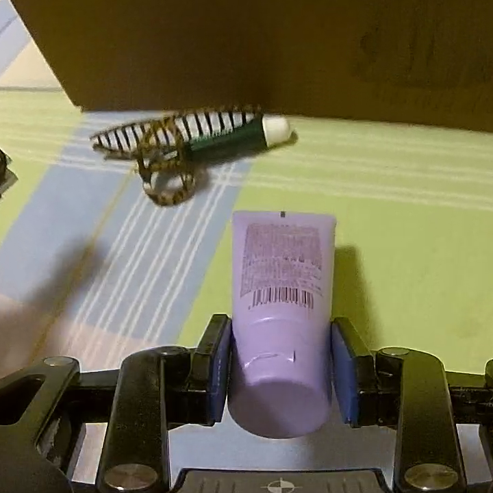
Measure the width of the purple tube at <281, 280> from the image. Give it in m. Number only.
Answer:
0.026
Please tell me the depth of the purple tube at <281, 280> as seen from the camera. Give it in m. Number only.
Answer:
0.140
